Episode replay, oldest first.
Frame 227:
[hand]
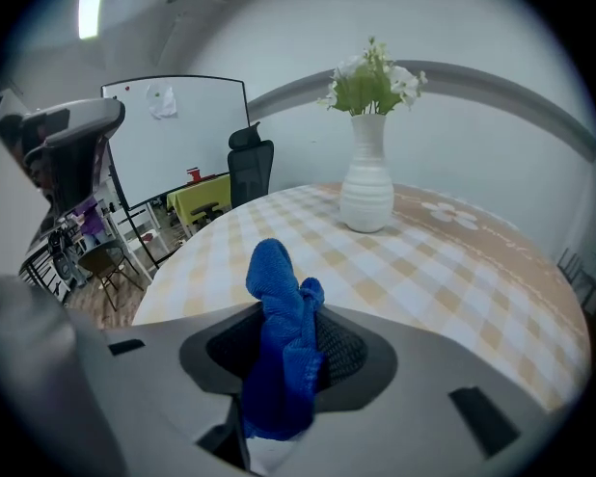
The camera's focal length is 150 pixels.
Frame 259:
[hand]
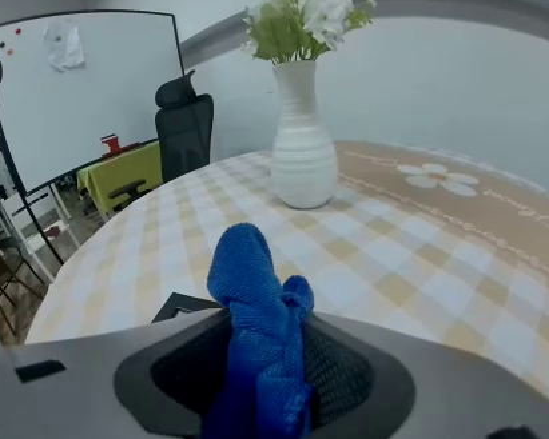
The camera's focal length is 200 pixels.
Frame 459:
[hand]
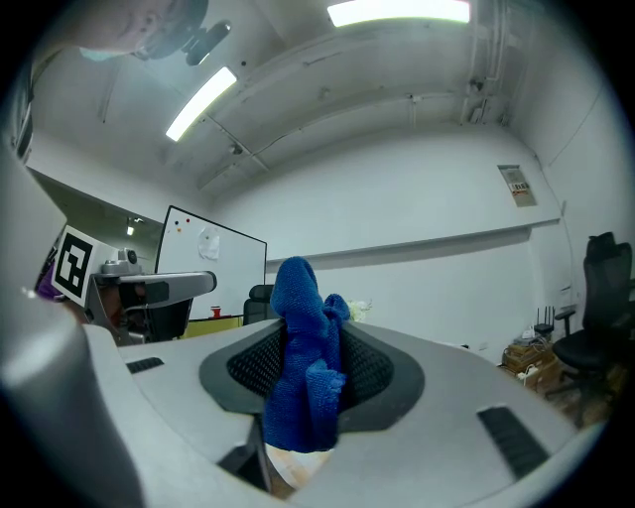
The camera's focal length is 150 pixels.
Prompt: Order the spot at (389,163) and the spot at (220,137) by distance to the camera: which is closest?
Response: the spot at (389,163)

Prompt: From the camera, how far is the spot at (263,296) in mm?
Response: ~1388 millimeters

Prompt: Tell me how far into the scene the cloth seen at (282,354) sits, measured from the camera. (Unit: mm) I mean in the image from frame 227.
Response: ~84 millimeters

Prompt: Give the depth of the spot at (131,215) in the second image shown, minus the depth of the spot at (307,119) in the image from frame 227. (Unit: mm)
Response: -669 millimeters

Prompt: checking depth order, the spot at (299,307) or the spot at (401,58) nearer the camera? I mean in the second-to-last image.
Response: the spot at (299,307)

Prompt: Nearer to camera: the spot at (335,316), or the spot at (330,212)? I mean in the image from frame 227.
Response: the spot at (335,316)

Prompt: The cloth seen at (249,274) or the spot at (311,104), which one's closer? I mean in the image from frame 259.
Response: the cloth seen at (249,274)

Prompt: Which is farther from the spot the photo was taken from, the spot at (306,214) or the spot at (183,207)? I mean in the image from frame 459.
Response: the spot at (183,207)

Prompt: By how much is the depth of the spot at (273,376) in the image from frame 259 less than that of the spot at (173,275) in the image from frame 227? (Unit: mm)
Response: 127 millimeters

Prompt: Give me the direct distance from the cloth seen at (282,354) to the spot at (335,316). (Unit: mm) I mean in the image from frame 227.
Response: ~45 millimeters

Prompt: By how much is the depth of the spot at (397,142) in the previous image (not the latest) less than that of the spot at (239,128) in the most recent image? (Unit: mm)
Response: 774 millimeters

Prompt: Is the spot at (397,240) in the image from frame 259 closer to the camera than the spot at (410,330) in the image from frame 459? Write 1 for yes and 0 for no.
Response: 1

